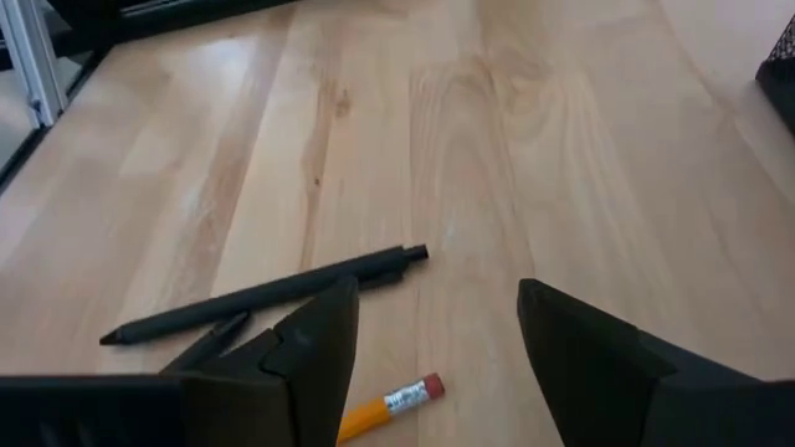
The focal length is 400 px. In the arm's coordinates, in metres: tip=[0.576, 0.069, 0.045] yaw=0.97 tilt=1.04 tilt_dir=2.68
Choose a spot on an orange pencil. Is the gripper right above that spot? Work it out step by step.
Orange pencil: at (417, 392)
Going straight down, the gripper lands at: (458, 351)
Error right in the image ≈ -0.015 m
Error up in the image ≈ -0.014 m
Image right, in the arm's axes = (cos(yaw), sin(yaw)) = (cos(0.97), sin(0.97)) = (0.565, 0.825)
Image up, in the arm's axes = (-sin(yaw), cos(yaw)) = (-0.825, 0.565)
Move = error right × image right + error up × image up = -0.015 × (0.565, 0.825) + (-0.014) × (-0.825, 0.565) = (0.003, -0.020) m
Goal = tip + move = (0.576, 0.069) + (0.003, -0.020) = (0.579, 0.049) m
Distance to move = √(0.003² + (-0.020)²) = 0.02022 m
Lined up (within 0.02 m)? 0.02022 ≥ 0.02, so no
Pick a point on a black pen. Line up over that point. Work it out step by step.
Black pen: at (379, 267)
Going straight down, the gripper lands at: (458, 351)
Error right in the image ≈ -0.028 m
Error up in the image ≈ 0.034 m
Image right, in the arm's axes = (cos(yaw), sin(yaw)) = (cos(0.97), sin(0.97)) = (0.565, 0.825)
Image up, in the arm's axes = (-sin(yaw), cos(yaw)) = (-0.825, 0.565)
Move = error right × image right + error up × image up = -0.028 × (0.565, 0.825) + 0.034 × (-0.825, 0.565) = (-0.044, -0.004) m
Goal = tip + move = (0.576, 0.069) + (-0.044, -0.004) = (0.532, 0.065) m
Distance to move = √((-0.044)² + (-0.004)²) = 0.044 m
Lined up already (within 0.02 m)? 0.044 ≥ 0.02, so no
